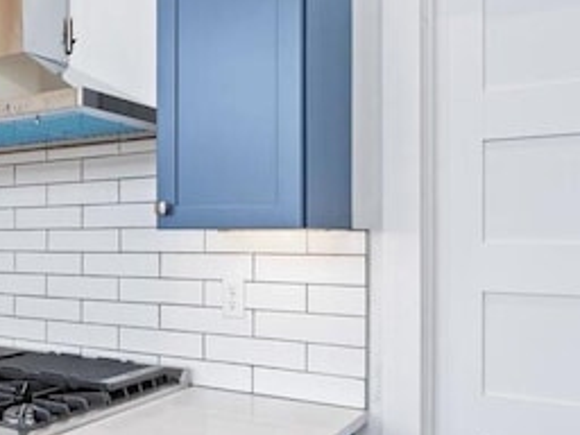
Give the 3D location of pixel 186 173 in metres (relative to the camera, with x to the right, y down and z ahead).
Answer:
(-0.27, -0.11, 1.80)

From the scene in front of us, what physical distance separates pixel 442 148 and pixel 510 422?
70 cm

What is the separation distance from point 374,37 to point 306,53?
34cm

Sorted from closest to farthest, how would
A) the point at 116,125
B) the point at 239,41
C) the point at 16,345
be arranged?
the point at 239,41, the point at 116,125, the point at 16,345

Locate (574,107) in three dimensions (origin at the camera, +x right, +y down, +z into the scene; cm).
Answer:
(63, -25, 181)

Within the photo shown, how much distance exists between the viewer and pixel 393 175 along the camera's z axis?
6.34 feet

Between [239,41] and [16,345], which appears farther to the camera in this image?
[16,345]

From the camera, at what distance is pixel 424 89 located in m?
1.92

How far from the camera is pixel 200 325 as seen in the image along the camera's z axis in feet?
7.06

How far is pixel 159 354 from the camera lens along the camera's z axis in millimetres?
2212

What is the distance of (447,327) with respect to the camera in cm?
194

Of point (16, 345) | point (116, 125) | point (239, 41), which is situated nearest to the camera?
point (239, 41)

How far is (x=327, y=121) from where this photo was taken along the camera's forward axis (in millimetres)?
1795

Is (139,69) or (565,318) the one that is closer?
(565,318)

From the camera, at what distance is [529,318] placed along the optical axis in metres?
1.86

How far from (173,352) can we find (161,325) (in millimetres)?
93

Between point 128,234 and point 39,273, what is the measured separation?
426 millimetres

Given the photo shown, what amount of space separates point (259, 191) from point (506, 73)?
674 mm

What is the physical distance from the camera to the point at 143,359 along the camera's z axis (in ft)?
7.34

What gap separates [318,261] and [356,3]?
694 mm

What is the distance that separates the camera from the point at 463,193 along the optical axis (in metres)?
1.92

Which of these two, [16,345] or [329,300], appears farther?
[16,345]

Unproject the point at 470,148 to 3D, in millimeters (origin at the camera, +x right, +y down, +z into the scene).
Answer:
(429, -170, 1914)
